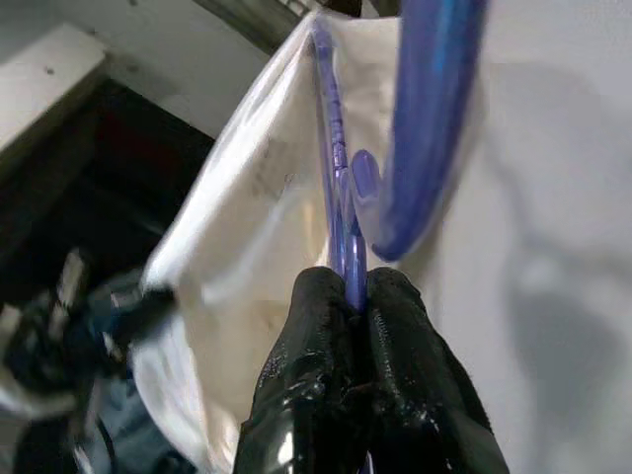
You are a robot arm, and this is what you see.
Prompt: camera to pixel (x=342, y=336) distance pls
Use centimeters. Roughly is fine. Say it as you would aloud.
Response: seven centimetres

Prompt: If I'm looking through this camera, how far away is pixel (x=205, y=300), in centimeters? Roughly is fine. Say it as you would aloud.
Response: twenty-three centimetres

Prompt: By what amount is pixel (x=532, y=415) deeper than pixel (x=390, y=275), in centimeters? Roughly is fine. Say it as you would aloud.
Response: seven centimetres

